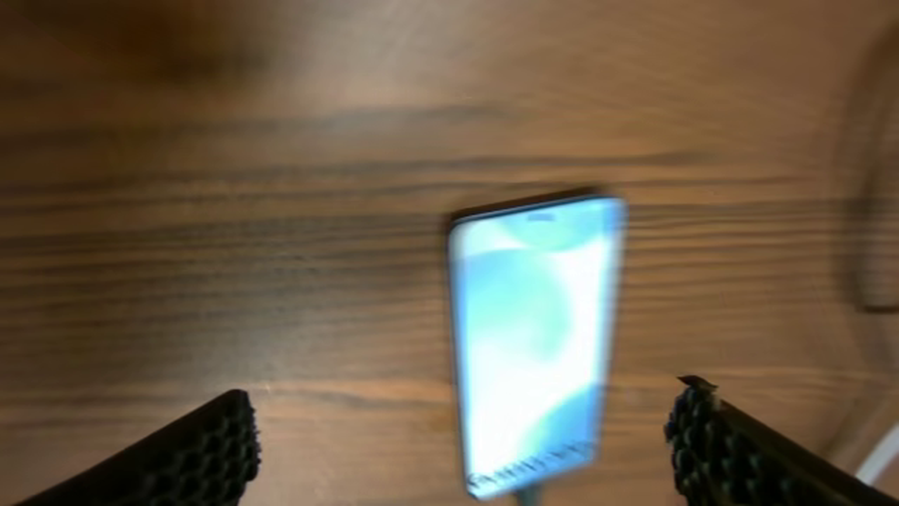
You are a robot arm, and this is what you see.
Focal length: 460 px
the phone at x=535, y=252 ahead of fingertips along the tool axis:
95 mm
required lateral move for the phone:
right
